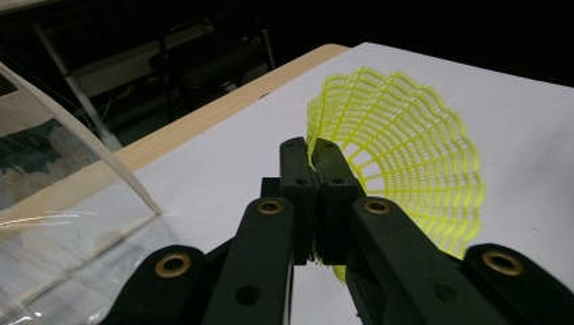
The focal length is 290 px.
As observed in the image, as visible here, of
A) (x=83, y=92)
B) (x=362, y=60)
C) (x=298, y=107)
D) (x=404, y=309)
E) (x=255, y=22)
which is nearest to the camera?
(x=404, y=309)

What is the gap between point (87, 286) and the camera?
264 millimetres

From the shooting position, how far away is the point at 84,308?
249 mm

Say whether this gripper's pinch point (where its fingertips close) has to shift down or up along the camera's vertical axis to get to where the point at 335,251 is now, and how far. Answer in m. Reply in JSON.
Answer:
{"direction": "down", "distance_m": 0.024}

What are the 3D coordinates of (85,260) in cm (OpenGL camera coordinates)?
(-19.6, -9.5, -28.3)

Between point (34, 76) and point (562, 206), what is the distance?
177.6 cm

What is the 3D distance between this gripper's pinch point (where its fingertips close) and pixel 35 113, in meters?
0.204

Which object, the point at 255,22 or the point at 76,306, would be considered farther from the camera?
the point at 255,22

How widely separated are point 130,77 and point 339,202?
170.7cm

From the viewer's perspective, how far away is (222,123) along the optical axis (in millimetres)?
436

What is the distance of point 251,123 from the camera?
16.89 inches

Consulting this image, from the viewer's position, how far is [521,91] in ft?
1.377

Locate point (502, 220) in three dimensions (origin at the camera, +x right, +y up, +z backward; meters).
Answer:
(0.203, -0.054, -0.273)

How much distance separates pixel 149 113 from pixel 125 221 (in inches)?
62.93

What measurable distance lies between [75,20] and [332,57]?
4.278 feet

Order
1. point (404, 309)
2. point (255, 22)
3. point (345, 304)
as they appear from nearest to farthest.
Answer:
1. point (404, 309)
2. point (345, 304)
3. point (255, 22)

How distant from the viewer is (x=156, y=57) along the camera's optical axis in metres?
1.233

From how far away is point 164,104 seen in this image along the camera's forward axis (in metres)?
1.776

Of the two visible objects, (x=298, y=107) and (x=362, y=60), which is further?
(x=362, y=60)

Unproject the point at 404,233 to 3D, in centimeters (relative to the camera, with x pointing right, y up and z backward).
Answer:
(2.6, -1.6, -6.5)

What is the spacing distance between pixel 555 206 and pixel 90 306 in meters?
0.434

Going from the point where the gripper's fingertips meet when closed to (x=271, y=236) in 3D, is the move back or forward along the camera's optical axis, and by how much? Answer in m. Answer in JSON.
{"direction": "back", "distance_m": 0.047}

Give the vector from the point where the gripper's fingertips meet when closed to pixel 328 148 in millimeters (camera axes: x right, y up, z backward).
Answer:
(6, 8, -4)

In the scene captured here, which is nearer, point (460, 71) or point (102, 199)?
point (102, 199)

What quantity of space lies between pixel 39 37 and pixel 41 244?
1.287 m

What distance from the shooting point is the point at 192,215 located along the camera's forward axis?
0.316m

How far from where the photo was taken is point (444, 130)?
0.149m
